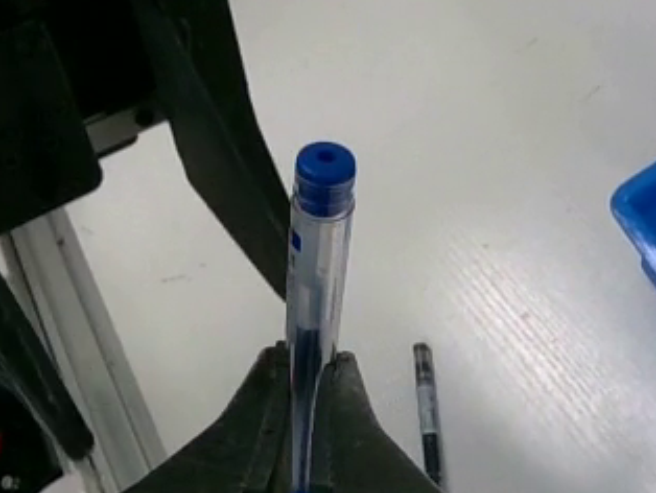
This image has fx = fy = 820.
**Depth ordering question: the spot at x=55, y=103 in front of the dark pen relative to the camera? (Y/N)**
Y

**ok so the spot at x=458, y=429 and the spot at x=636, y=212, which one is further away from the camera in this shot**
The spot at x=458, y=429 is more distant.

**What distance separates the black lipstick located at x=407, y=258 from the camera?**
This photo doesn't show any black lipstick.

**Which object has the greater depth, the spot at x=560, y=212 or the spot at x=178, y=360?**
The spot at x=178, y=360 is the farther one.

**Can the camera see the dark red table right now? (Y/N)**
N

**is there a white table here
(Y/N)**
Y

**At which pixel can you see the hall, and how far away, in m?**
No hall in view, so I can't say.

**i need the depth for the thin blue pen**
That's 0.122 m.

